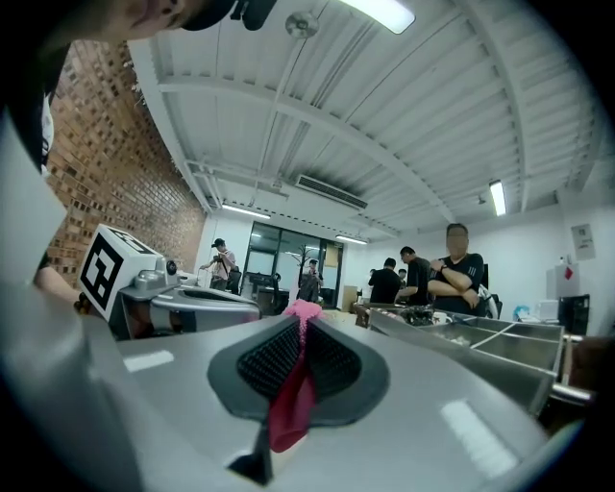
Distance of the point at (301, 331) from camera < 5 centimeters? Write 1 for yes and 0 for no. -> 0
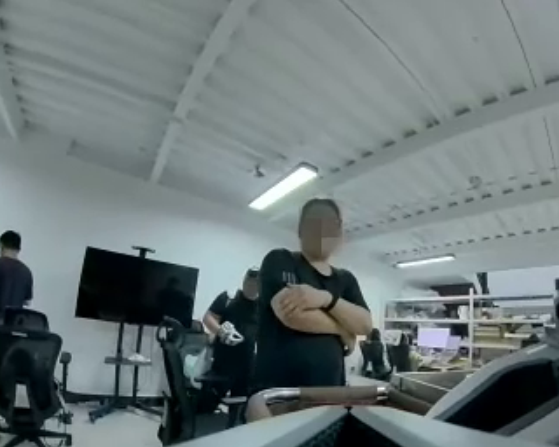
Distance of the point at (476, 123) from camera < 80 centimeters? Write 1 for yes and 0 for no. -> 0
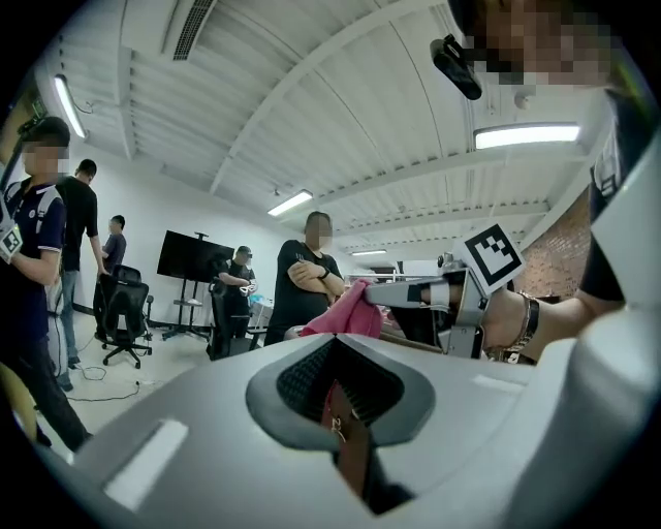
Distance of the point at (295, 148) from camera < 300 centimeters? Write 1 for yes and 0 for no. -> 1
